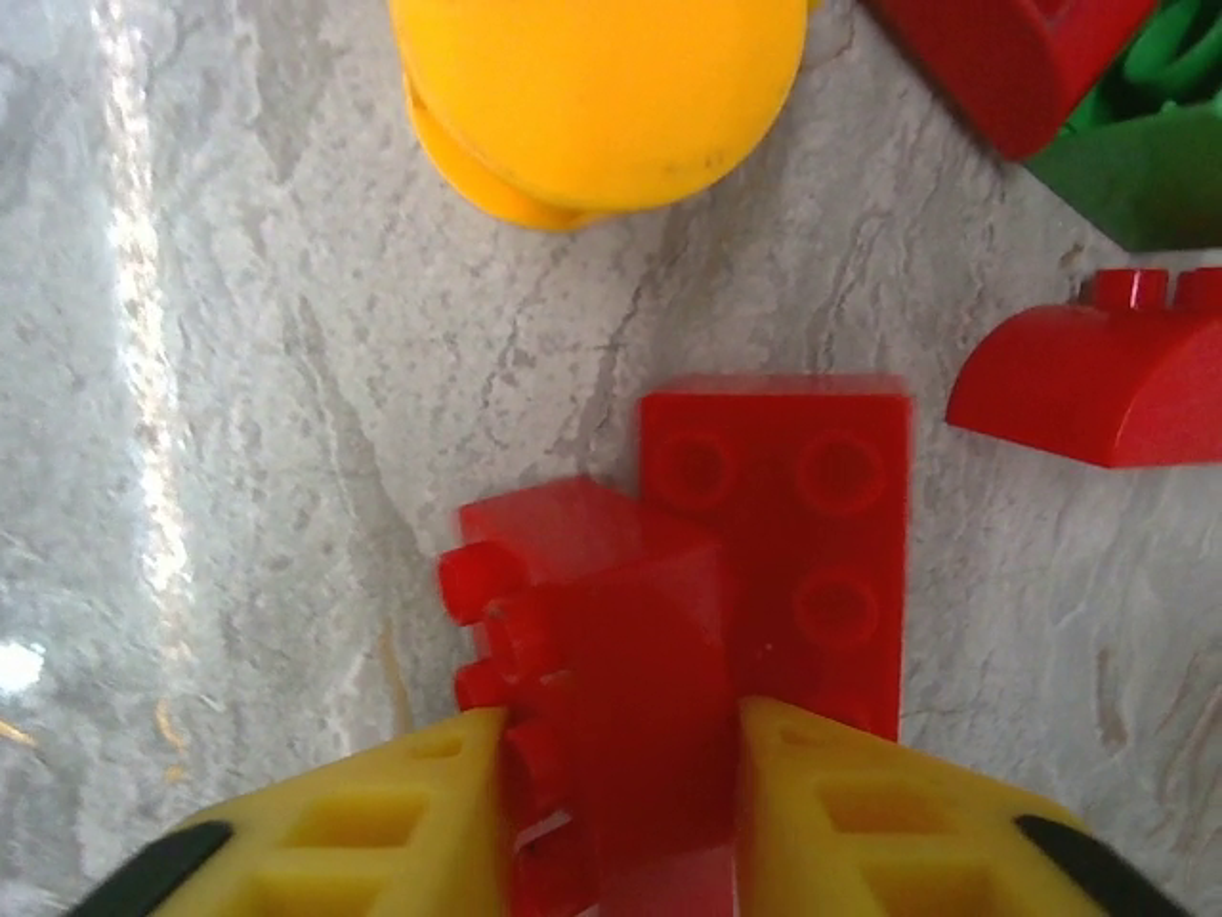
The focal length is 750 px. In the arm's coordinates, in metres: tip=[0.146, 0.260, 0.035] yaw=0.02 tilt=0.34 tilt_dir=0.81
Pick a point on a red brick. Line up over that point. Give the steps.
Red brick: pixel (611, 612)
Spot straight below the gripper: (622, 741)
Offset right in the picture: about -0.004 m
Offset up in the picture: about 0.024 m
Picture right, in the arm's axes = (cos(yaw), sin(yaw)) = (cos(0.02), sin(0.02)) = (1.000, 0.020)
Picture up, in the arm's axes = (-sin(yaw), cos(yaw)) = (-0.020, 1.000)
Move = offset right * picture right + offset up * picture up = -0.004 * (1.000, 0.020) + 0.024 * (-0.020, 1.000) = (-0.004, 0.024) m
New position = tip + move = (0.146, 0.260) + (-0.004, 0.024) = (0.142, 0.284) m
Length of the move = sqrt((-0.004)^2 + 0.024^2) = 0.024 m
Lined up to begin with (within 0.02 m)? 0.024 >= 0.02, so no
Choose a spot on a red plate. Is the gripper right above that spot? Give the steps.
Red plate: pixel (812, 497)
Spot straight below the gripper: (622, 741)
Offset right in the picture: about 0.027 m
Offset up in the picture: about 0.029 m
Picture right, in the arm's axes = (cos(yaw), sin(yaw)) = (cos(0.02), sin(0.02)) = (1.000, 0.020)
Picture up, in the arm's axes = (-sin(yaw), cos(yaw)) = (-0.020, 1.000)
Move = offset right * picture right + offset up * picture up = 0.027 * (1.000, 0.020) + 0.029 * (-0.020, 1.000) = (0.026, 0.030) m
New position = tip + move = (0.146, 0.260) + (0.026, 0.030) = (0.172, 0.290) m
Length of the move = sqrt(0.026^2 + 0.030^2) = 0.040 m
Lined up (within 0.02 m)? 0.040 >= 0.02, so no
